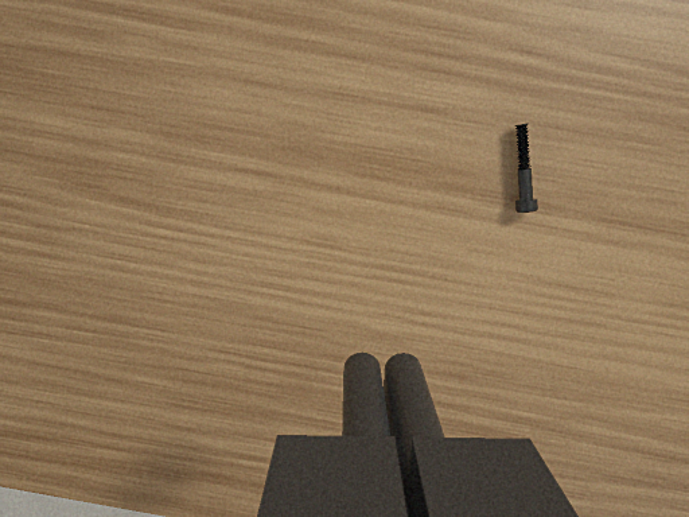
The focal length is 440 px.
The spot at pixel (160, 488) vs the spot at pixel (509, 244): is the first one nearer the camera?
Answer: No.
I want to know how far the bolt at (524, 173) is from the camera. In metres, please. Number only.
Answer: 0.19
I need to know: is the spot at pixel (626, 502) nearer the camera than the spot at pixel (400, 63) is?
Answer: No.
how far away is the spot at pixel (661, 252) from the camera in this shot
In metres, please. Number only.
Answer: 0.20
